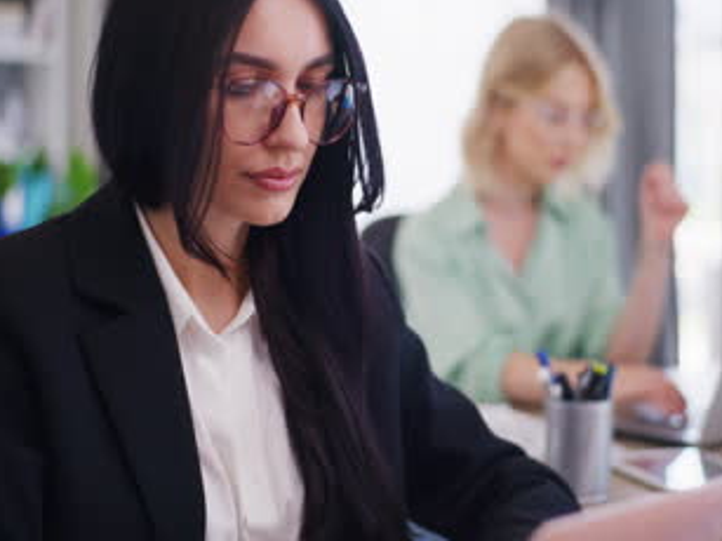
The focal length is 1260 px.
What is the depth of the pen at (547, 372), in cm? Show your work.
Edges: (537, 351), (563, 395)
Real span across the view ≈ 6.5 cm
Span in the image = √((563 − 537)² + (395 − 351)²) = 51 px
Depth = focal length × real span / span in the image = 1260 × 6.5 / 51 = 160.6 cm
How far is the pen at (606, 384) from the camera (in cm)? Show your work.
Edges: (607, 363), (603, 400)
Real span across the view ≈ 4.7 cm
Span in the image = √((607 − 603)² + (400 − 363)²) = 37 px
Depth = focal length × real span / span in the image = 1260 × 4.7 / 37 = 160.1 cm
